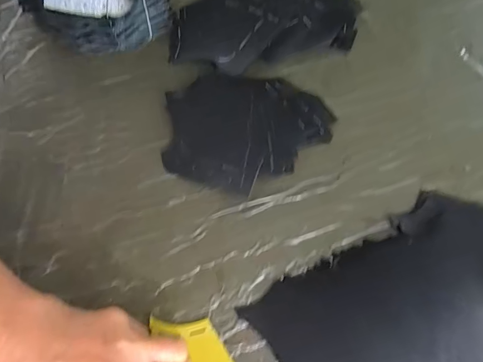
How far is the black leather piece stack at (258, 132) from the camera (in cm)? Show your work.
Edges: (169, 121), (336, 121)
True size ≈ 18.7 cm
Size in the image = 336 − 169 = 167 px
Focal length ≈ 370 px
Depth = focal length × true size / size in the image = 370 × 18.7 / 167 = 41.4 cm
